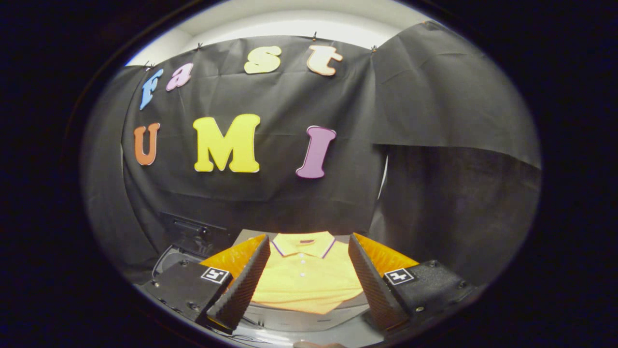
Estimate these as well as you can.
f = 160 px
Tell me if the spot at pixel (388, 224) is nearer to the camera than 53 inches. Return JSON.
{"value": true}
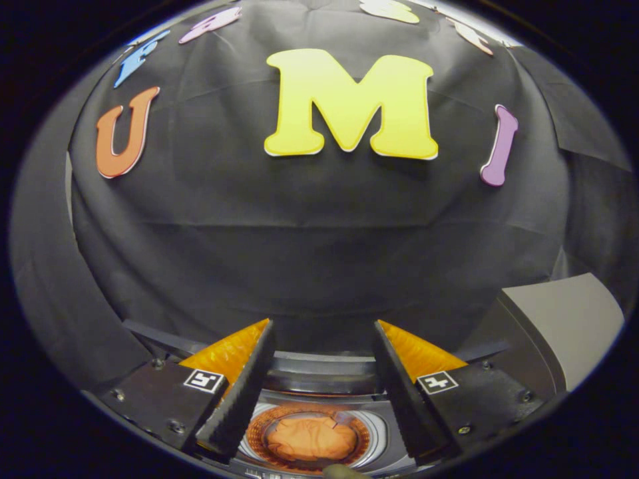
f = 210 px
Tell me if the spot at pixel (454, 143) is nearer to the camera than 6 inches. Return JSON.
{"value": false}
